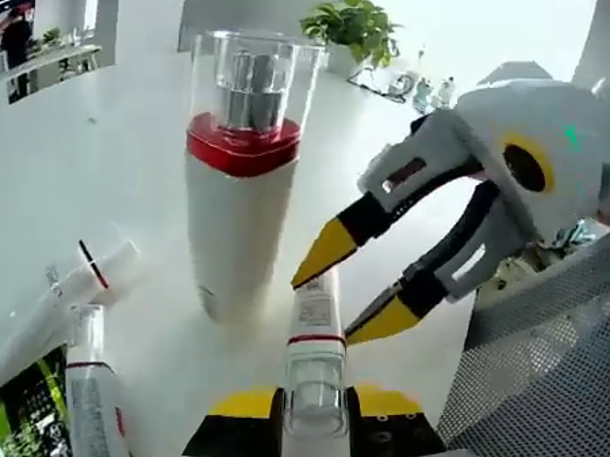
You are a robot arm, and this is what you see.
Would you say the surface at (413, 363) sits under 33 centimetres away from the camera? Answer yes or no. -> Yes
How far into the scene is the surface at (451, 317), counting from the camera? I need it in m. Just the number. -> 0.221
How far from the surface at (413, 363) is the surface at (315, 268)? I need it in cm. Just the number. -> 10.8
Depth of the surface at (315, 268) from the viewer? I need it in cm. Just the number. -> 15.6
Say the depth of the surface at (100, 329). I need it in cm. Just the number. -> 12.9
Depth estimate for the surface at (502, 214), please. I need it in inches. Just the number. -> 5.1
